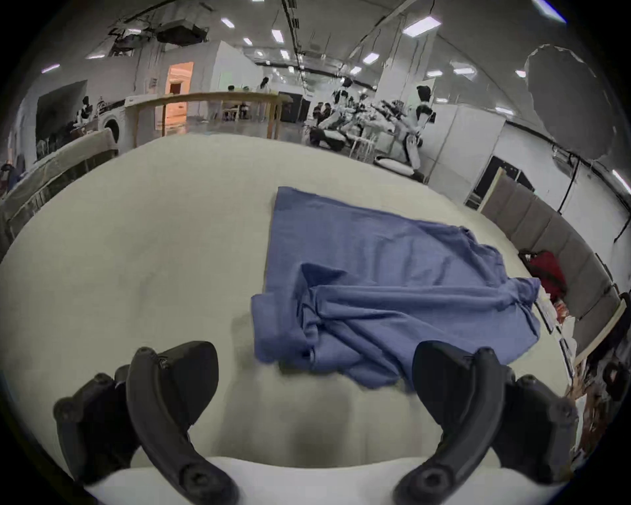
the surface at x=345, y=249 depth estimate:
23.7 centimetres
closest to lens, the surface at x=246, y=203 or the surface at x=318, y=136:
the surface at x=246, y=203
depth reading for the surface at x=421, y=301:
17.7 centimetres
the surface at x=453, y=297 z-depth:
17.9 centimetres
